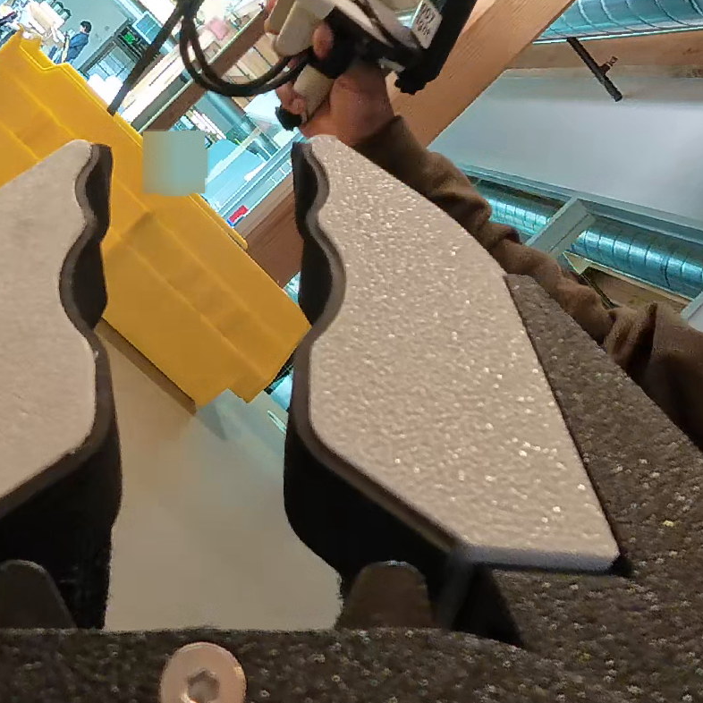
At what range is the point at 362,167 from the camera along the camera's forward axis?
114mm

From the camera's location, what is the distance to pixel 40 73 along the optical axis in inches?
15.27

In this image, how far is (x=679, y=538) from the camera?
75 millimetres

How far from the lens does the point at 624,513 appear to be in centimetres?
7.6

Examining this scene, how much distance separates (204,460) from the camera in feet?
1.48
